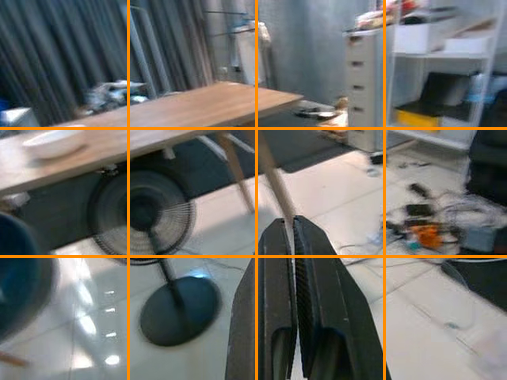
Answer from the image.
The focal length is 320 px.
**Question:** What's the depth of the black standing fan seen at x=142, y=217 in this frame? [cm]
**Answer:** approx. 96.3 cm

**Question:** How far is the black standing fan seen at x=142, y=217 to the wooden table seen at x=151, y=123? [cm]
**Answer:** approx. 28.0 cm

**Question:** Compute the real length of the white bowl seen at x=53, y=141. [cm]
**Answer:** approx. 15.0 cm

